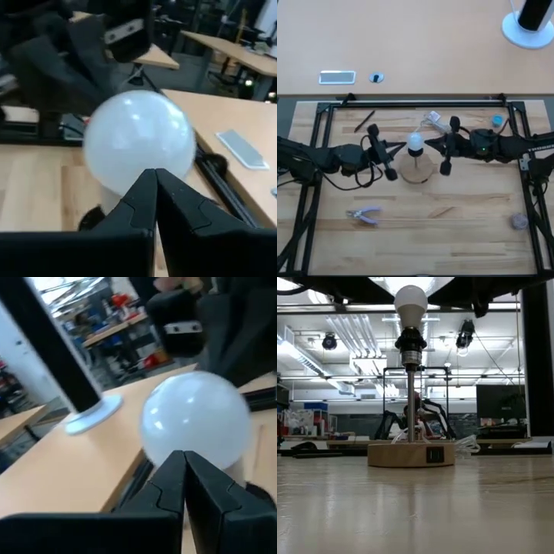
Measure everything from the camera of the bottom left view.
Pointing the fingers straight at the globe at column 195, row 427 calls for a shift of 1 centimeter right and 1 centimeter up.
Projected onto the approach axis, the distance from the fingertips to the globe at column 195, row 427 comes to 1 centimeter.
